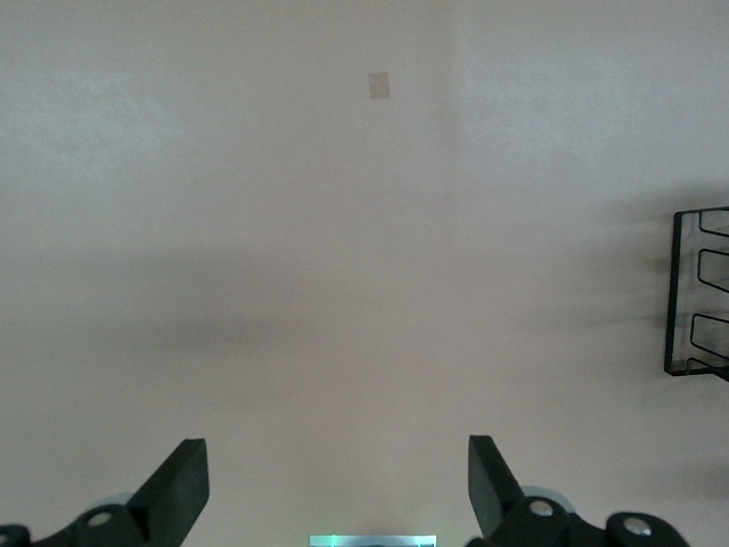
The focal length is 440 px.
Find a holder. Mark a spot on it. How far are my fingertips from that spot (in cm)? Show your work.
Where the fingertips would meet: pixel (340, 445), depth ≈ 16.4 cm
Holder: pixel (697, 296), depth ≈ 58.6 cm
Forward = object depth - fingertip depth = 58.6 - 16.4 = 42.2 cm
Right of the fingertips ≈ 45.2 cm
Down from the fingertips ≈ -3.8 cm
Distance = sqrt(forward^2 + right^2 + down^2) = sqrt(42.2^2 + 45.2^2 + (-3.8)^2) = 62.0 cm
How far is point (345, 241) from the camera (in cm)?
56.7
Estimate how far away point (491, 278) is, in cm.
57.9
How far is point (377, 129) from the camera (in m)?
0.54
